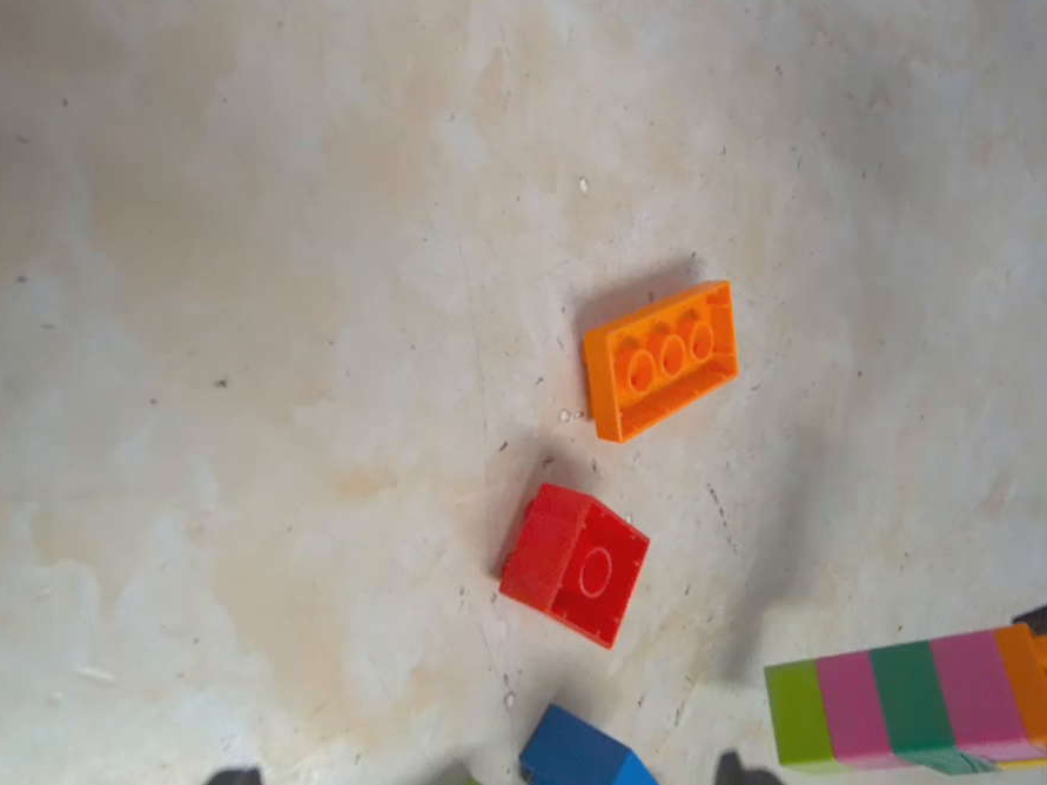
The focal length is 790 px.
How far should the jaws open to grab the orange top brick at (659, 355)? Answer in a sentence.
The real width of the orange top brick at (659, 355) is roughly 0.033 meters.
